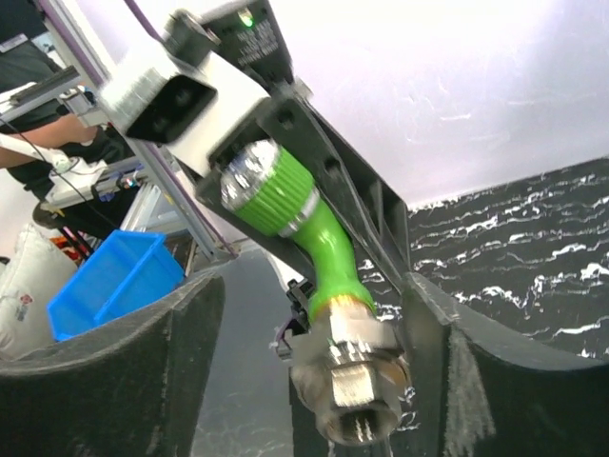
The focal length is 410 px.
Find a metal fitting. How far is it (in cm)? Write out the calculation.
Location: (349, 366)
Edges: (299, 394), (403, 350)
Span in the image = sqrt((403 - 299)^2 + (394 - 350)^2) = 113 px
True span: about 3.8 cm
Distance from the camera = focal length * true span / span in the image = 410 * 3.8 / 113 = 13.8 cm
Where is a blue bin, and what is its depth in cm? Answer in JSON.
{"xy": [127, 285], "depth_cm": 75.7}
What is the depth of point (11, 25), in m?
0.705
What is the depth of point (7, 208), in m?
2.337
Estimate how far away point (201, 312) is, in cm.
13.1
